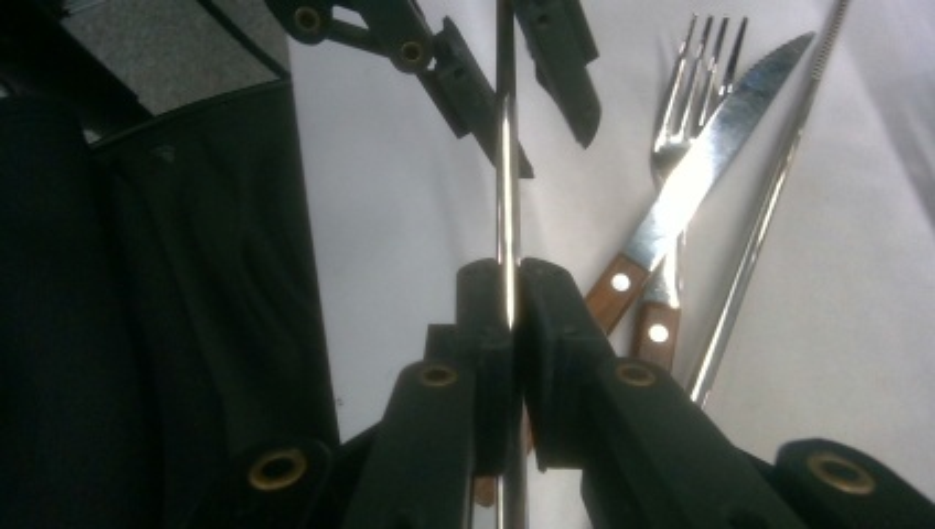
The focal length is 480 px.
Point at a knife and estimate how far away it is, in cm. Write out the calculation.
Pixel: (695, 173)
Opposite edges: (680, 163), (711, 184)
Apparent size = √((711 - 680)² + (184 - 163)²) = 37 px
Real size ≈ 1.3 cm
Distance from the camera = focal length × real size / apparent size = 480 × 1.3 / 37 = 16.9 cm
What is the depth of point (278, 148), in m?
0.296
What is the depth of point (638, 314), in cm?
16.6
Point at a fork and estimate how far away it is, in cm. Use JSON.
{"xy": [695, 93], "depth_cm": 18.1}
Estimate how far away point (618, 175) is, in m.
0.183
